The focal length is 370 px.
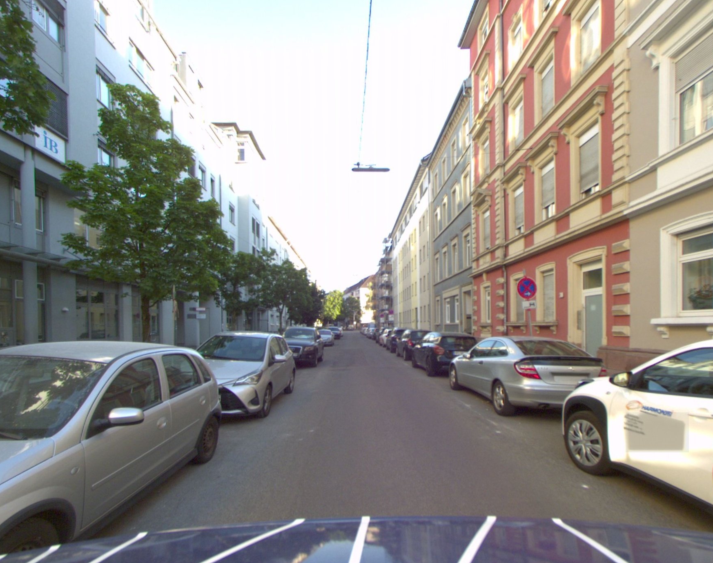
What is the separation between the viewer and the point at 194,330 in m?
24.6

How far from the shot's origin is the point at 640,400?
3.09m

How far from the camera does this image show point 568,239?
1140 cm

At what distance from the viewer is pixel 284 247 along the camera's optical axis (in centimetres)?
5719

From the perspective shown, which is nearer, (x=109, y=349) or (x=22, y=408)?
(x=22, y=408)

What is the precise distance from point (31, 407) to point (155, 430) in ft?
2.91

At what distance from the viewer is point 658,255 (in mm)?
8193

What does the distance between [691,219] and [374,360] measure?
13.0 m

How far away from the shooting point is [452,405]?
765 centimetres

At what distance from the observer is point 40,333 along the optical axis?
12.3m

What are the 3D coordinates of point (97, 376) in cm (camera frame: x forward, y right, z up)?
(299, -208, -78)

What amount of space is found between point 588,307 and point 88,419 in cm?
1227

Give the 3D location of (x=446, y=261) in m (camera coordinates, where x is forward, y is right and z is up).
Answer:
(27.51, 6.73, 1.33)

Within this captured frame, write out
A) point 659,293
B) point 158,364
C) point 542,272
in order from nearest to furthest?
1. point 158,364
2. point 659,293
3. point 542,272

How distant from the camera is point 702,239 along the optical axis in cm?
743

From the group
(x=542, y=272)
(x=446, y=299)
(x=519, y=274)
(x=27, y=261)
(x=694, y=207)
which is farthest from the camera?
(x=446, y=299)

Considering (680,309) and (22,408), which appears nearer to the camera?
(22,408)

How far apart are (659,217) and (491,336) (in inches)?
389

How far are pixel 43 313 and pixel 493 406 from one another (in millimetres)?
13958

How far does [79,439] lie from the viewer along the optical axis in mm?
2457

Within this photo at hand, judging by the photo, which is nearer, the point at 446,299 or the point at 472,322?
the point at 472,322

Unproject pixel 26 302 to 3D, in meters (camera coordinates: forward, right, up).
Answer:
(10.80, -9.30, -0.65)

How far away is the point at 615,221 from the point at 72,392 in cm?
1107
